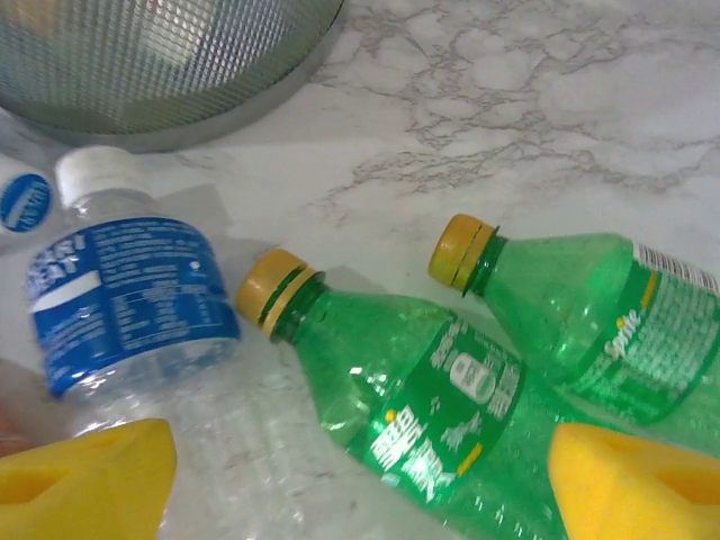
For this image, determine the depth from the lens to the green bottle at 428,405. 0.127 m
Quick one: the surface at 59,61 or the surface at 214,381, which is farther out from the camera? the surface at 214,381
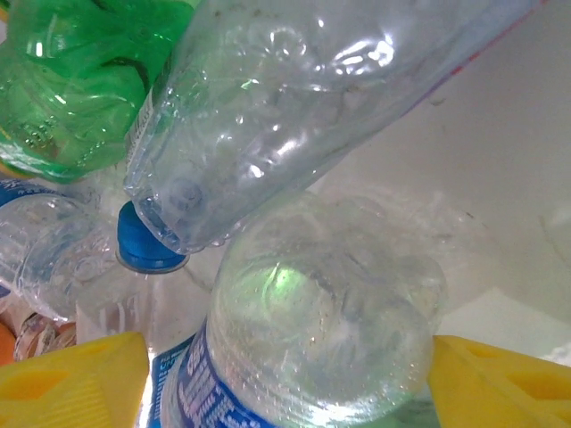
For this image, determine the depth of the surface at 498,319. 0.106 m
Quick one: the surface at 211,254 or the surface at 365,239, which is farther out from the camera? the surface at 211,254
